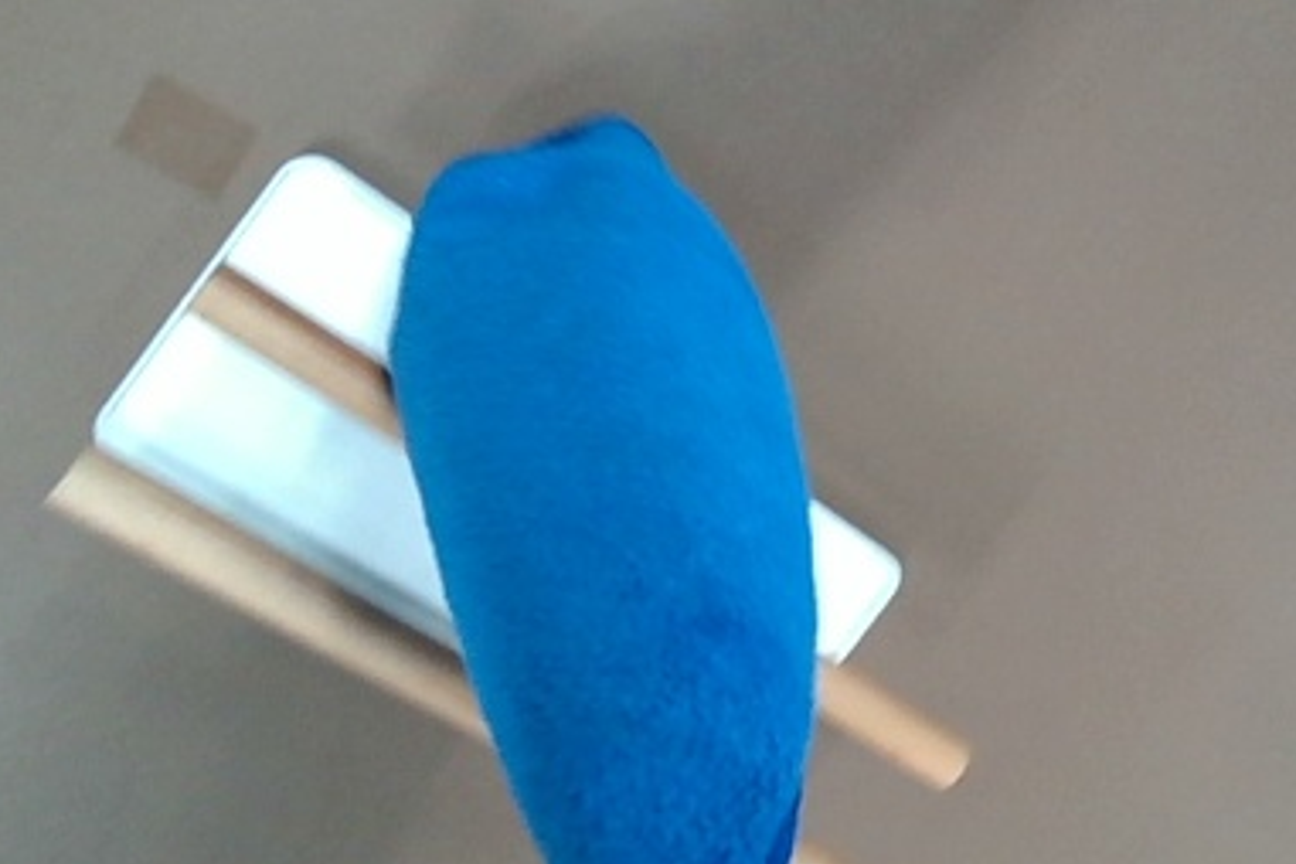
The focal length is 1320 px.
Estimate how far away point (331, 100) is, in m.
0.375
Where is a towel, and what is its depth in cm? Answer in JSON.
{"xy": [596, 399], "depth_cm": 17.0}
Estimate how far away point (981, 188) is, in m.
0.445
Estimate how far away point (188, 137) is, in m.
0.366
